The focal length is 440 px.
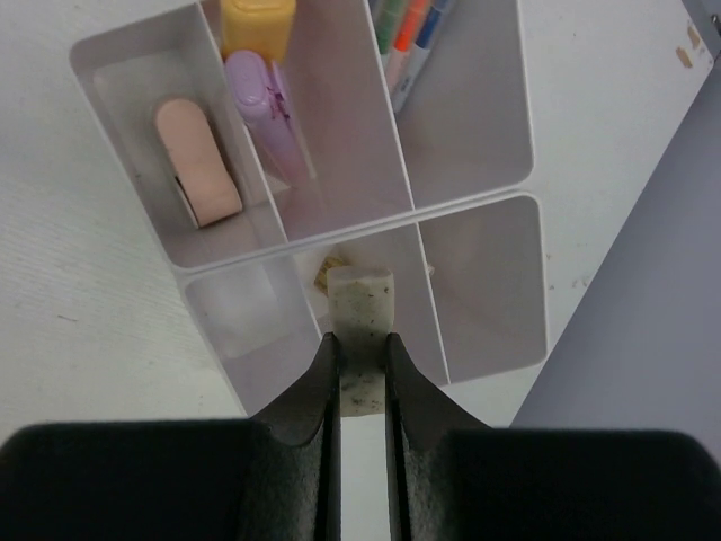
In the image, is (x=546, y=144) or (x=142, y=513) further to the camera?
(x=546, y=144)

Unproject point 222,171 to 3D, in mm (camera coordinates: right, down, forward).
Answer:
(-72, -51, 216)

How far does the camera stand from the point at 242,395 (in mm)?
232

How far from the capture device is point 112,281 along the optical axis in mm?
244

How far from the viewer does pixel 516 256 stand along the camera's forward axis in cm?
20.8

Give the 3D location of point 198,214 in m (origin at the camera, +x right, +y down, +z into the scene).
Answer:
(-0.086, -0.031, 0.221)

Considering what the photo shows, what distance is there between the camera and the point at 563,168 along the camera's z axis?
0.377 m

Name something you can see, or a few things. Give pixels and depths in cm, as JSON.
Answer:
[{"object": "pink eraser", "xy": [197, 169], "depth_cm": 20.9}, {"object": "purple marker", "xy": [266, 107], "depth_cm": 15.1}, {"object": "white four-compartment box", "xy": [473, 203], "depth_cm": 18.0}, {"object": "speckled white eraser", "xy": [361, 295], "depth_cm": 13.4}]

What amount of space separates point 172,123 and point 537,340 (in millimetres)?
201

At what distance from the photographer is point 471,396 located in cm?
41.4

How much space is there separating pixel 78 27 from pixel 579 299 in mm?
444

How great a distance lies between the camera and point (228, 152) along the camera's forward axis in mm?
218

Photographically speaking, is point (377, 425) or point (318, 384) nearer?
point (318, 384)

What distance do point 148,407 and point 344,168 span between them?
0.633 ft

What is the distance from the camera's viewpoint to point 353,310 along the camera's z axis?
5.30 inches

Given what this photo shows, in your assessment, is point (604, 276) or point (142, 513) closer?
point (142, 513)

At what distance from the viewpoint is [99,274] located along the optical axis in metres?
0.241

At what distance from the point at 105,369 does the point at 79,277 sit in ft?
0.188
